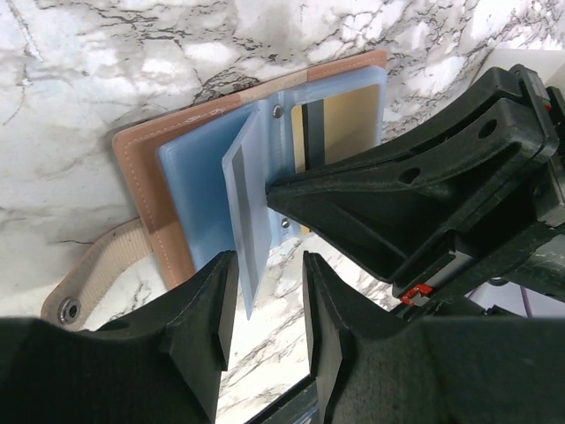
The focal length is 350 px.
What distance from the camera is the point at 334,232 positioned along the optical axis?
0.188 metres

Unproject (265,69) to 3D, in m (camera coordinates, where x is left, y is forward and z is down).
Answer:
(0.010, 0.163, -0.069)

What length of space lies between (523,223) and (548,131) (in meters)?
0.034

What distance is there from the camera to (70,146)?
12.5 cm

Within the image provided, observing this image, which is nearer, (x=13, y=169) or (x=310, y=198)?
(x=13, y=169)

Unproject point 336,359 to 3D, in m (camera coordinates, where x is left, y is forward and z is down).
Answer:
(-0.010, 0.064, 0.027)

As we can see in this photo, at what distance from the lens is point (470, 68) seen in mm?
287

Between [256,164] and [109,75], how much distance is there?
0.069 m

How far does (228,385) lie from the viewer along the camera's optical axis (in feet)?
0.902

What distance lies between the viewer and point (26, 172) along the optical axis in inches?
4.74

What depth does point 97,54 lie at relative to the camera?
0.386 ft

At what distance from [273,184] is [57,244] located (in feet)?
0.338

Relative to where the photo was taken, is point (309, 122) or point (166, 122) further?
point (309, 122)

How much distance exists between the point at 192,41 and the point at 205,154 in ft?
0.146

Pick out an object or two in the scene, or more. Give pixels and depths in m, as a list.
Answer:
- open holder (141, 168): 0.140 m

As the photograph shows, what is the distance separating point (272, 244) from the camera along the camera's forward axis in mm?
216

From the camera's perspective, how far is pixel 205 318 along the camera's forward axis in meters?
0.093

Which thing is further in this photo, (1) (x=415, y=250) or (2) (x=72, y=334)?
(1) (x=415, y=250)
